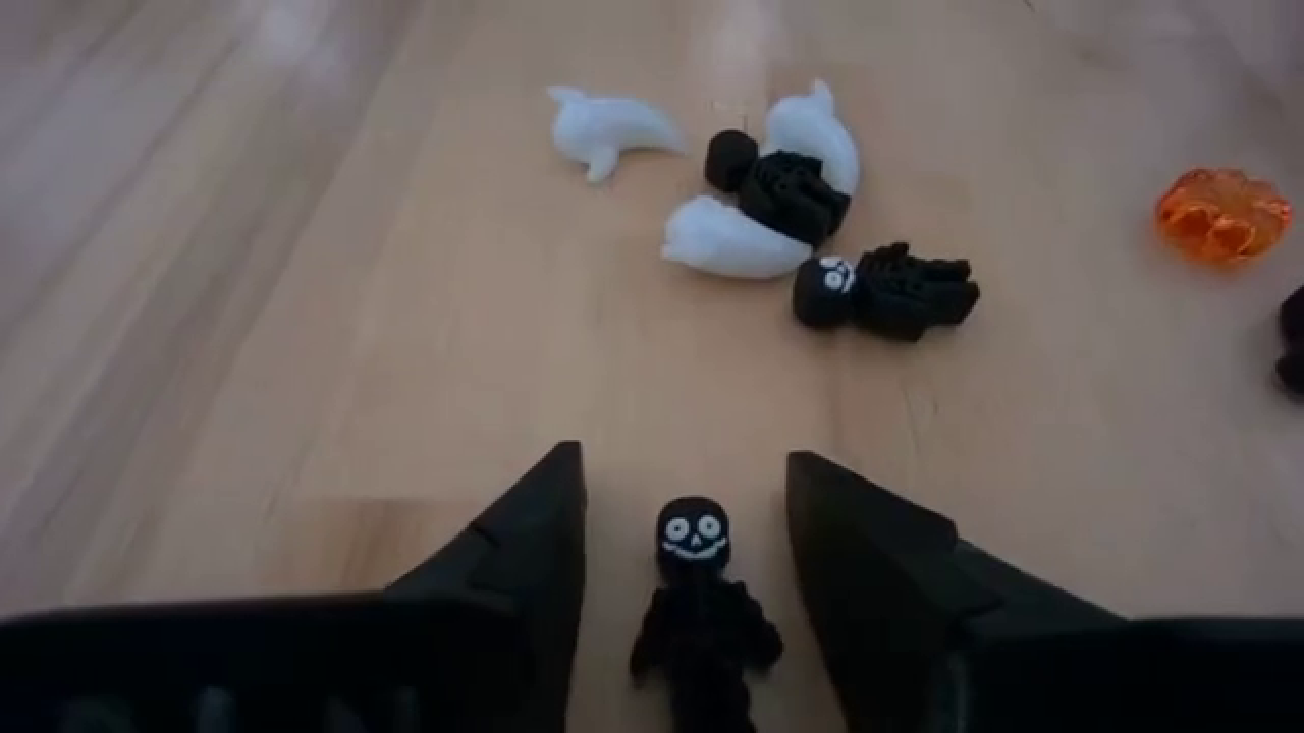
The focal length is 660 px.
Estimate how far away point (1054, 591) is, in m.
0.066
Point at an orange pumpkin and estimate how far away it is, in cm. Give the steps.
Location: (1223, 212)
Endpoints: (1178, 179), (1263, 252)
Size in the image = sqrt((1263 - 1178)**2 + (252 - 179)**2) = 112 px
Actual size ~ 2.1 cm
Distance = focal length * actual size / size in the image = 660 * 2.1 / 112 = 12.4 cm
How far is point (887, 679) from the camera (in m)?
0.075
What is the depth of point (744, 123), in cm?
14.8
